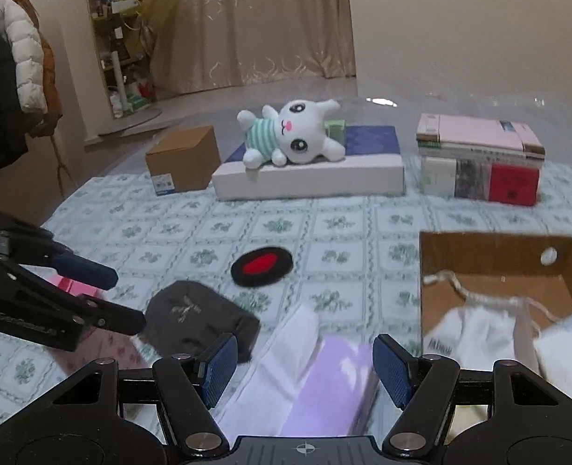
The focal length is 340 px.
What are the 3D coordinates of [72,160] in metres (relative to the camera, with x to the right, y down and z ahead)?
(-1.175, -0.412, 1.643)

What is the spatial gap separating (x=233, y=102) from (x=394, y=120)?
96.0 centimetres

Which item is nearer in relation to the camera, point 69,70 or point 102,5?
point 69,70

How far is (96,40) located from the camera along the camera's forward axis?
1.614m

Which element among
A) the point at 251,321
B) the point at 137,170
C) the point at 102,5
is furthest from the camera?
the point at 102,5

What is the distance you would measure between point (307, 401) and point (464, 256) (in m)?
0.276

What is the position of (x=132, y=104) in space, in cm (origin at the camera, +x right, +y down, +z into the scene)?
(-96.0, -80.7, 192.7)

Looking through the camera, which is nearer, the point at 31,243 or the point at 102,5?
the point at 31,243

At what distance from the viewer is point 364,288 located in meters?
0.417

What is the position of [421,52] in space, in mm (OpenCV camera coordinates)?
(528, -733, 1191)

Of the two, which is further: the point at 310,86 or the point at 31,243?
the point at 310,86

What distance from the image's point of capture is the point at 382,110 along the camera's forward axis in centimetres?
111.3

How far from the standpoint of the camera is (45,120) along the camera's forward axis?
43.43 inches

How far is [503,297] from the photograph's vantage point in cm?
35.5

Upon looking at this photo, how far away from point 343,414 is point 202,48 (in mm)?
2348

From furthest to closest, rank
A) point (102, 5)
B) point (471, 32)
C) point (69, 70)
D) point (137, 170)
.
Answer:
point (102, 5)
point (69, 70)
point (471, 32)
point (137, 170)

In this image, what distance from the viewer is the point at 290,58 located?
79.12 inches

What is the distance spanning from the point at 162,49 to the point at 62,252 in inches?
92.13

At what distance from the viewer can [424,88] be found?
4.159ft

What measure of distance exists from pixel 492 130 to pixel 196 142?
1.984ft

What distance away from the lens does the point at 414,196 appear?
574 mm

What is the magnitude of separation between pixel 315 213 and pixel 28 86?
1135 millimetres

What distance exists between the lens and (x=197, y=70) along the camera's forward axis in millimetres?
2134
